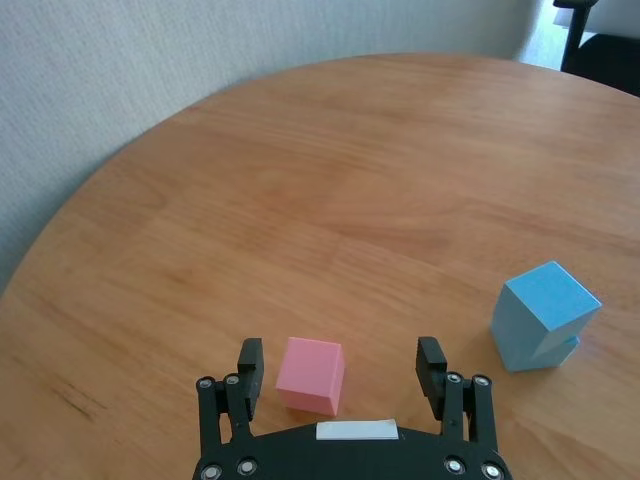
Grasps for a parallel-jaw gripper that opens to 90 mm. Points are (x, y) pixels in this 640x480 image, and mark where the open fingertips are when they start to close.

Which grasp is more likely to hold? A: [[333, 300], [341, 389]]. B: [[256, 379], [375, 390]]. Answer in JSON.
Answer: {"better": "B", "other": "finger_hits_object"}

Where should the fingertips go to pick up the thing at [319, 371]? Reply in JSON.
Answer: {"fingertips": [[271, 375], [359, 390]]}

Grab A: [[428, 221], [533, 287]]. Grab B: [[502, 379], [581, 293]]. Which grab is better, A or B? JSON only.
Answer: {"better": "B", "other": "finger_hits_object"}

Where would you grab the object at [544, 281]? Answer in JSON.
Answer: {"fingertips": [[496, 273], [583, 389]]}

